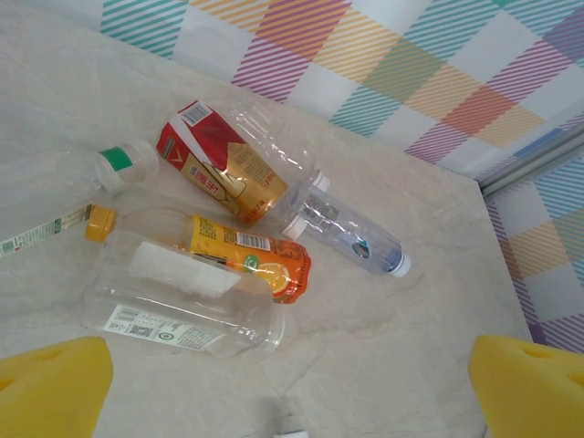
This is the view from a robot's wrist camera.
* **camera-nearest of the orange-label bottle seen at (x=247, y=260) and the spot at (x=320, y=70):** orange-label bottle seen at (x=247, y=260)
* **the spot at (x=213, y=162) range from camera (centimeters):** 36.4
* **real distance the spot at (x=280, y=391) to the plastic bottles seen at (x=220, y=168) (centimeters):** 23.0
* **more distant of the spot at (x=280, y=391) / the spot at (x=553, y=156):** spot at (x=553, y=156)
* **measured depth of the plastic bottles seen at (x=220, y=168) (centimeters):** 36.5
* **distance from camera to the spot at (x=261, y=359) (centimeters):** 35.5
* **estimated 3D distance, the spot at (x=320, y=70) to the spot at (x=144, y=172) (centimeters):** 30.4
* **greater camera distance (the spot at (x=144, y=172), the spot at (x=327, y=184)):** spot at (x=327, y=184)
